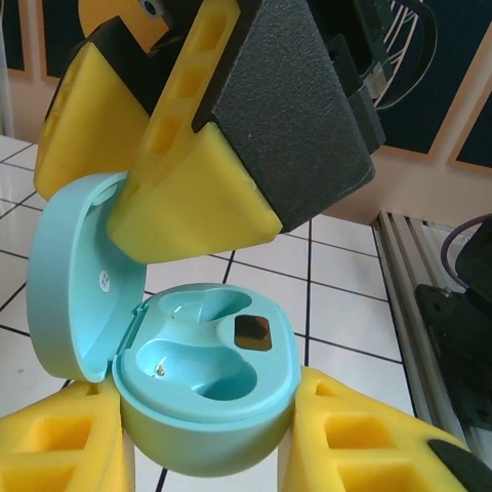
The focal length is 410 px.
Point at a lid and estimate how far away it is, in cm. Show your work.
Pixel: (85, 287)
Endpoints: (86, 177), (86, 379)
Span in pixels = 379 - 177 = 202 px
Actual span ~ 4.2 cm
Distance from the camera = focal length * actual span / span in pixels = 410 * 4.2 / 202 = 8.5 cm
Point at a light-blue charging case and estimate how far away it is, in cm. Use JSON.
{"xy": [201, 358], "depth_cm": 8.9}
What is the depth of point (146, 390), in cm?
7.6
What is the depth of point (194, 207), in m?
0.091
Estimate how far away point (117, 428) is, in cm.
6.8
